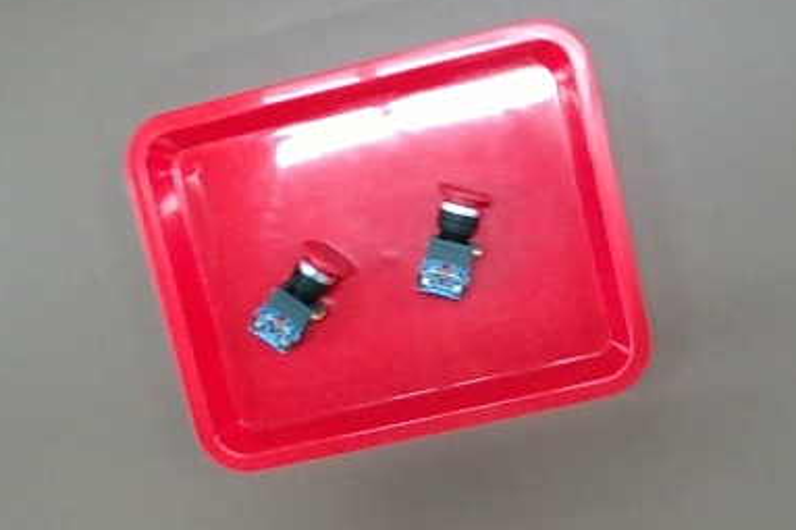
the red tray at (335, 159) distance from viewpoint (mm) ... 585
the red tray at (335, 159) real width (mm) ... 330
